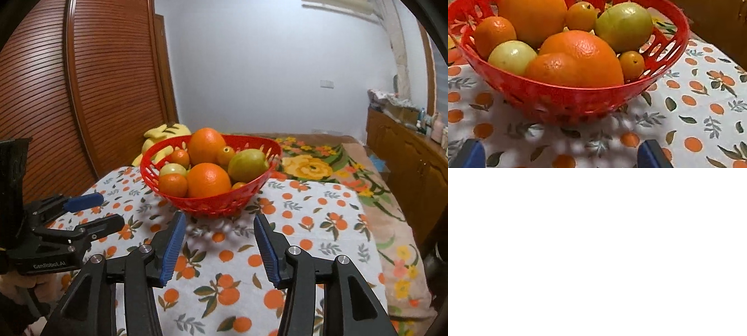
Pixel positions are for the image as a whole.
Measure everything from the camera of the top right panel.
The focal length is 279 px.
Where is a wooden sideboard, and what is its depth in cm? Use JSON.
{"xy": [746, 16], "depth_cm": 127.7}
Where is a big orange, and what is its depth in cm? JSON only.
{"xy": [532, 9], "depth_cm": 28.7}
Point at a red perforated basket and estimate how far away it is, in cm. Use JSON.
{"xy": [601, 101], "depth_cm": 20.4}
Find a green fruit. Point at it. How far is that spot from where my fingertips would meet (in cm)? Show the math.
Where the fingertips would meet: at (562, 144), depth ≈ 13.1 cm
Green fruit: at (624, 27), depth ≈ 28.2 cm
Ahead = object depth - fingertip depth = 28.2 - 13.1 = 15.1 cm
Right of the fingertips ≈ 6.4 cm
Down from the fingertips ≈ -8.1 cm
Total distance = √(ahead² + right² + down²) = √(15.1² + 6.4² + (-8.1)²) = 18.3 cm
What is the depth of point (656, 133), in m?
0.27
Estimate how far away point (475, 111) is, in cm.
28.5
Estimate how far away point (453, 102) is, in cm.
29.4
